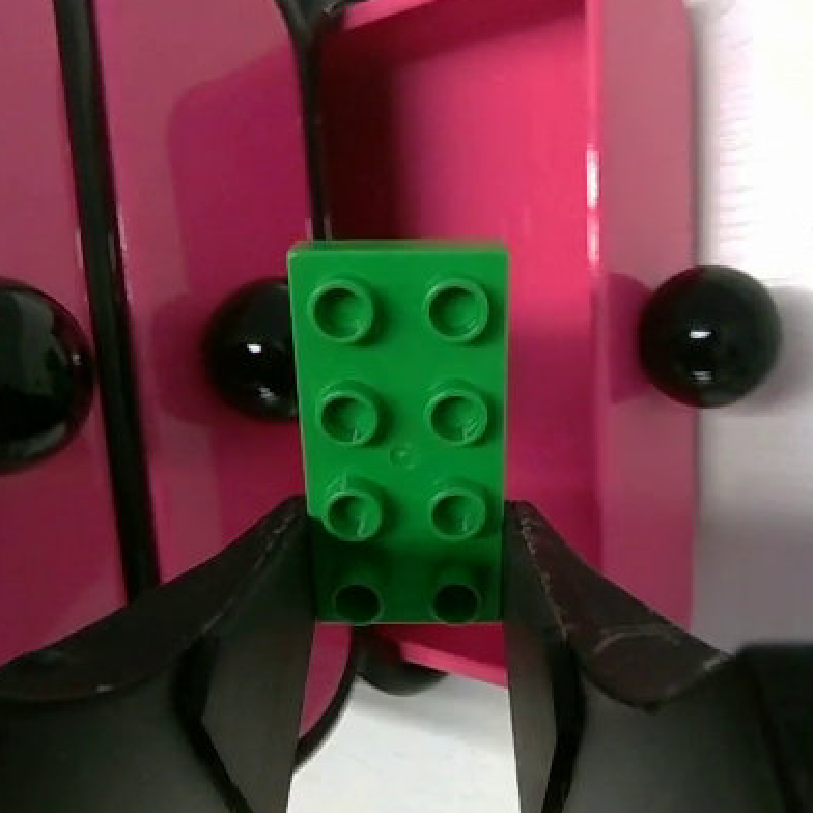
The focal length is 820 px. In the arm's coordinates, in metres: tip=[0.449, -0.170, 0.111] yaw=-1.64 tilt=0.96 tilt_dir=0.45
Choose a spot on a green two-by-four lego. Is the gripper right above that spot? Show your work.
Green two-by-four lego: pixel (399, 428)
Where the gripper would land: (409, 516)
Error right in the picture ≈ 0.014 m
Error up in the picture ≈ 0.019 m
Picture right, in the arm's axes = (cos(yaw), sin(yaw)) = (cos(-1.64), sin(-1.64)) = (-0.069, -0.998)
Picture up, in the arm's axes = (-sin(yaw), cos(yaw)) = (0.998, -0.069)
Move = error right × picture right + error up × picture up = 0.014 × (-0.069, -0.998) + 0.019 × (0.998, -0.069) = (0.018, -0.015) m
Goal = tip + move = (0.449, -0.170) + (0.018, -0.015) = (0.467, -0.185) m
Distance to move = √(0.018² + (-0.015)²) = 0.023 m
Lined up (within 0.02 m)? 0.023 ≥ 0.02, so no
